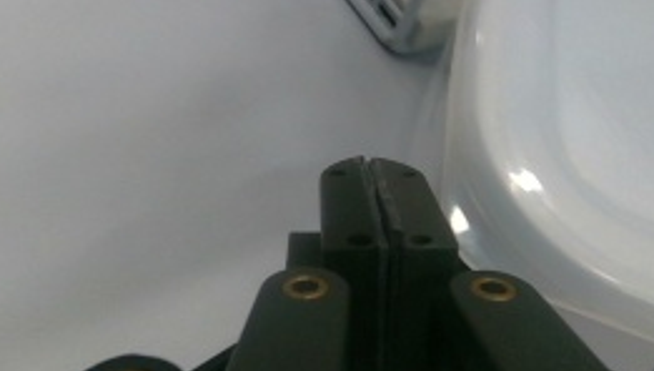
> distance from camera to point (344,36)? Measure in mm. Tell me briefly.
It's 176 mm away.
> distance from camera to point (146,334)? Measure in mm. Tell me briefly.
It's 116 mm away.
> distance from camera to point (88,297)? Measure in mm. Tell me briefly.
It's 118 mm away.
